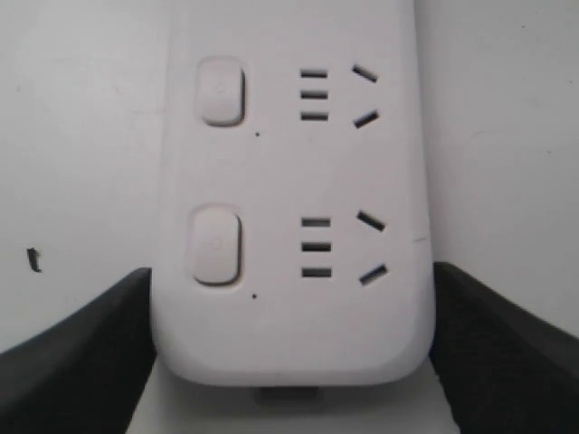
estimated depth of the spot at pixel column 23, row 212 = 13.5 centimeters
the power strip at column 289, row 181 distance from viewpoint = 10.7 centimeters
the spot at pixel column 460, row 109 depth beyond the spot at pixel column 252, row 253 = 5.3 centimeters
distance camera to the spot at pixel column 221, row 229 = 10.3 centimeters
